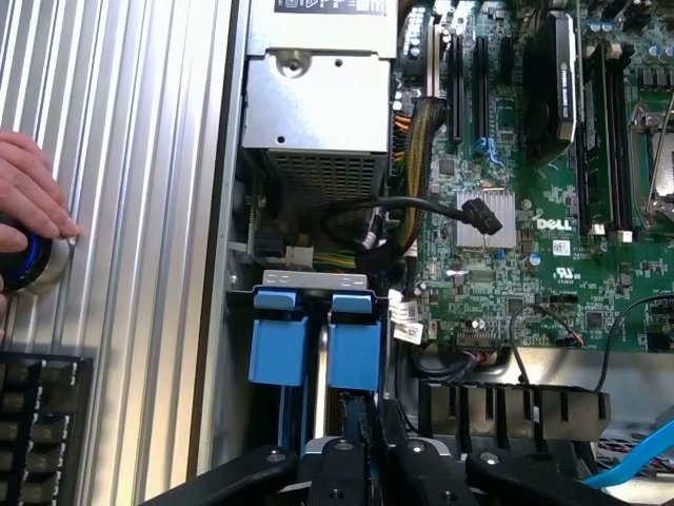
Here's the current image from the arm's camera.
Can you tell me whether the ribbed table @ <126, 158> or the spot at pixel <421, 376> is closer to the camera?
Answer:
The spot at pixel <421, 376>
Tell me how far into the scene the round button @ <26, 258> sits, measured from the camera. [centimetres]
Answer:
31.5 centimetres
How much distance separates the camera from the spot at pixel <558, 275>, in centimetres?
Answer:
31.3 centimetres
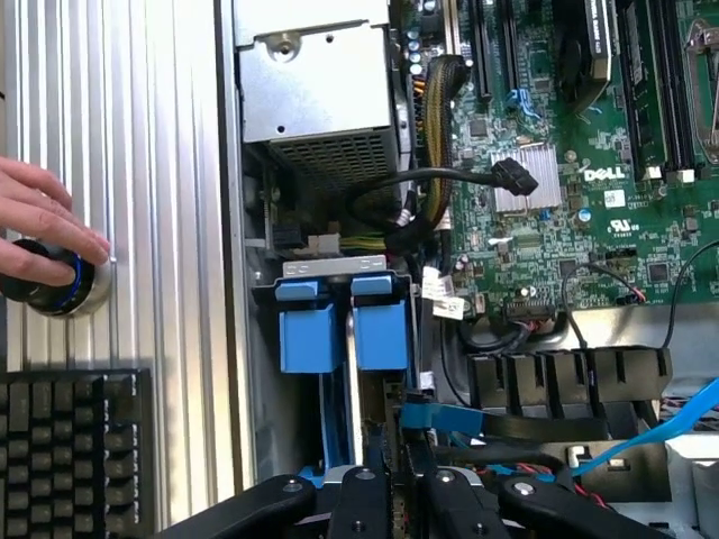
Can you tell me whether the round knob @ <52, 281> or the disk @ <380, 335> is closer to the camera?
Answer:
The disk
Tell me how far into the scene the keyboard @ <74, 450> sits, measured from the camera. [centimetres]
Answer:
33.1 centimetres
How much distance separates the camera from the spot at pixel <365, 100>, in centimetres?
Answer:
18.2 centimetres
